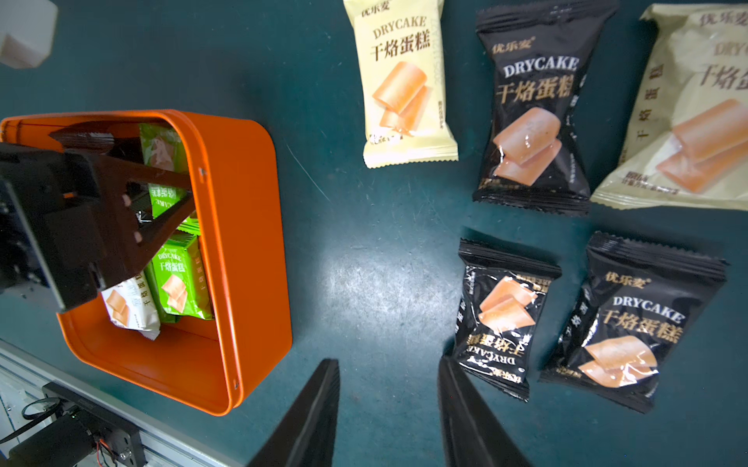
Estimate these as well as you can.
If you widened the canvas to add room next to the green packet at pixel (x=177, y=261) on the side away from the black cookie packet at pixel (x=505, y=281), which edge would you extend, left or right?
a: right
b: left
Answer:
b
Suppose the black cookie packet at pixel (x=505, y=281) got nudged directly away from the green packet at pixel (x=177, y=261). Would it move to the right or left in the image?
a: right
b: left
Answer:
a
